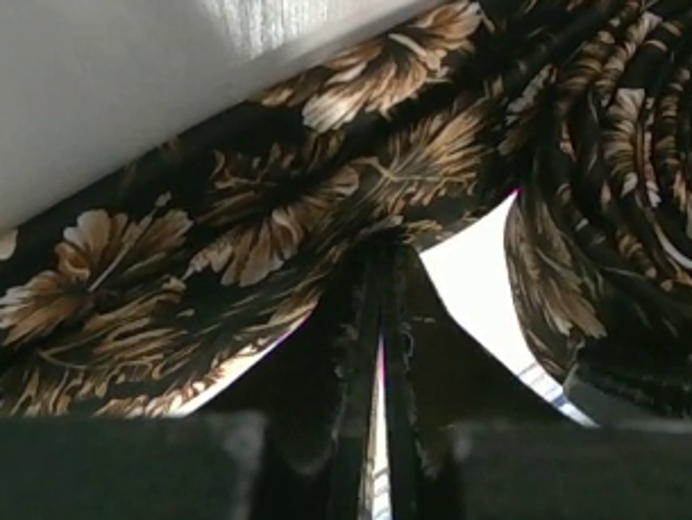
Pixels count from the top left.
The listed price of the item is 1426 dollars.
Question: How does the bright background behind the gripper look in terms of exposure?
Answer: It is overexposed, washed out to nearly pure white.

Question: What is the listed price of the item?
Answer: The listed price is 1426 dollars.

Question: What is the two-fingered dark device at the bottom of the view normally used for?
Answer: Gripping and holding objects

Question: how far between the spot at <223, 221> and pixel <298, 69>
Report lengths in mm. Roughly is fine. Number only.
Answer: 20

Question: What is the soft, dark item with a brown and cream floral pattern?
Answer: A piece of floral fabric

